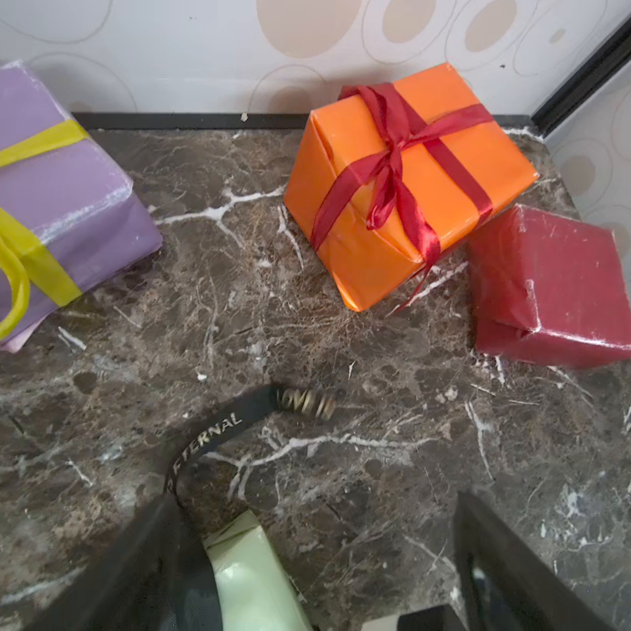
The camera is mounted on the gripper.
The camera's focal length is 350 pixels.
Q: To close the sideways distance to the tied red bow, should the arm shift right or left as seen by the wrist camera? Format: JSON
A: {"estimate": "right"}
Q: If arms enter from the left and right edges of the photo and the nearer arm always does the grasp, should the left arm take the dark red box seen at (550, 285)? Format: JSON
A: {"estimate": "no"}
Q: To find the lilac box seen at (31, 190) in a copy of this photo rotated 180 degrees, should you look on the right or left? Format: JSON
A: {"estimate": "right"}
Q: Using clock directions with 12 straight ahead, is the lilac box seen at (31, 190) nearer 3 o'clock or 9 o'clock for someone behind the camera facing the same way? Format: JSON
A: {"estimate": "9 o'clock"}
